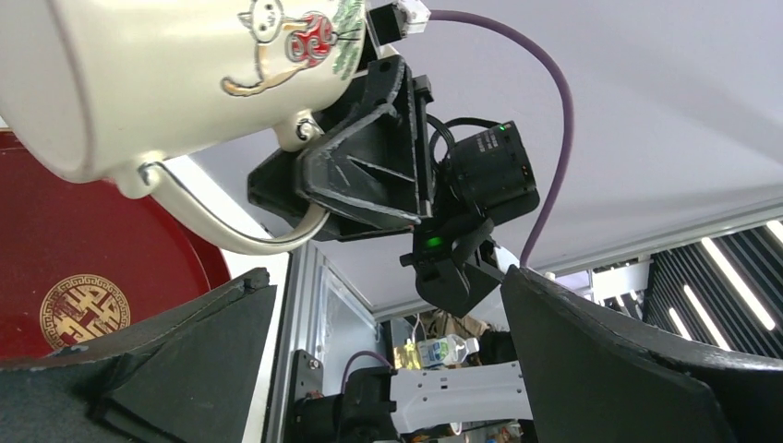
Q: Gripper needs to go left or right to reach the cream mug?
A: left
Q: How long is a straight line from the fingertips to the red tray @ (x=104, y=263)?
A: 316 mm
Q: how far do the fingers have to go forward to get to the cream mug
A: 12 mm
